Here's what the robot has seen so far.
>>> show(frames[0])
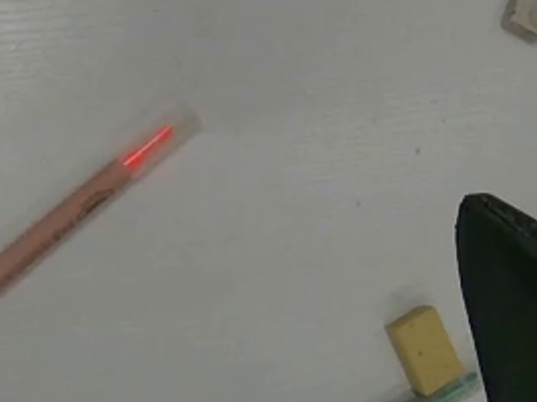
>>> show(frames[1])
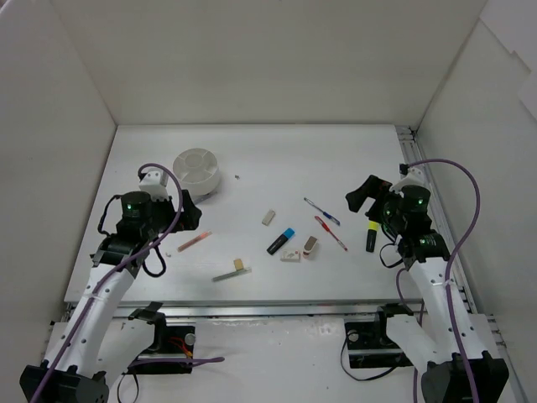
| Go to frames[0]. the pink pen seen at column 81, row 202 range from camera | 12.6 inches |
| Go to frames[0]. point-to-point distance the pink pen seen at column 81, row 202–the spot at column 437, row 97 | 6.8 inches |
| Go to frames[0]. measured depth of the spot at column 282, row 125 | 13.8 inches |
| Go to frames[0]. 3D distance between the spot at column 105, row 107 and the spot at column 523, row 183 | 8.0 inches |
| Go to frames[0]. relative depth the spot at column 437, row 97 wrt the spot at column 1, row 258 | 2.5 inches |
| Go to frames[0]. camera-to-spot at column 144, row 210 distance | 13.0 inches |
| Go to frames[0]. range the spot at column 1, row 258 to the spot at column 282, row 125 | 5.2 inches |
